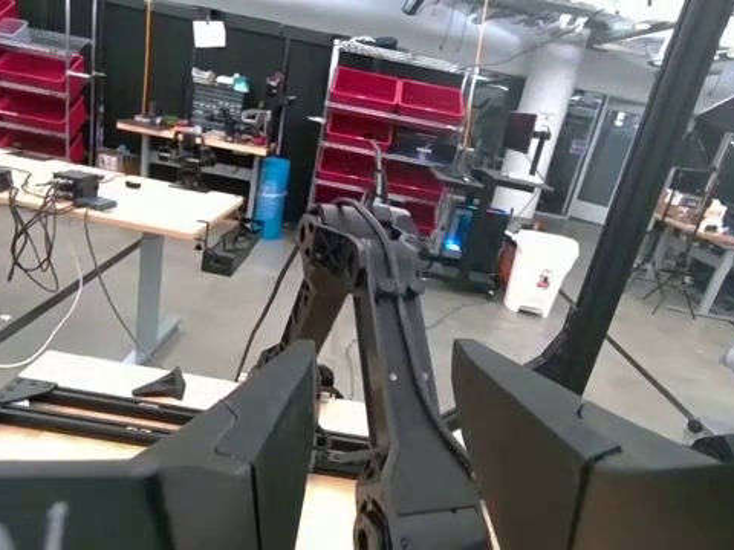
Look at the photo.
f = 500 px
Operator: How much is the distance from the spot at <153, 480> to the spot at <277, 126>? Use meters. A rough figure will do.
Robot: About 4.97 meters, straight-line.
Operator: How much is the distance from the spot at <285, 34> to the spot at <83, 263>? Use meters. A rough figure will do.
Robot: About 2.92 meters, straight-line.
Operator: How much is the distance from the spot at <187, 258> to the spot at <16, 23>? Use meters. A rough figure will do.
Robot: About 2.84 meters, straight-line.
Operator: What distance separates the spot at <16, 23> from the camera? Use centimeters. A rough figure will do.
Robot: I'd estimate 427 centimeters.
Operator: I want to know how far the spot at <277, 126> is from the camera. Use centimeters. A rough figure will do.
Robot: Looks like 471 centimeters.
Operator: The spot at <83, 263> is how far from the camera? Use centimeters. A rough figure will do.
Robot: 312 centimeters, roughly.
